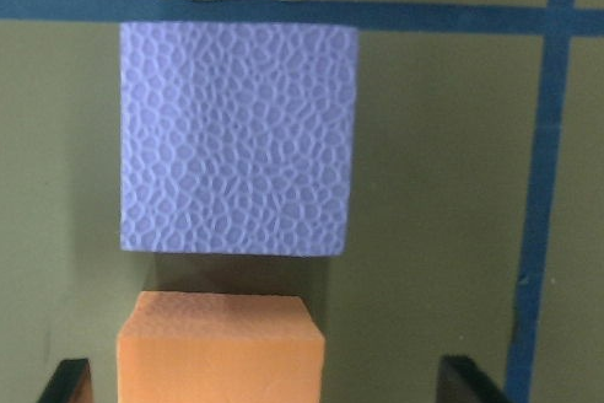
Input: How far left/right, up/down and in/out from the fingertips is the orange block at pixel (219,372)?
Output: Left: 12 mm, down: 2 mm, forward: 1 mm.
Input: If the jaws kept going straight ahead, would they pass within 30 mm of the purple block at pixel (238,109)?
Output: No.
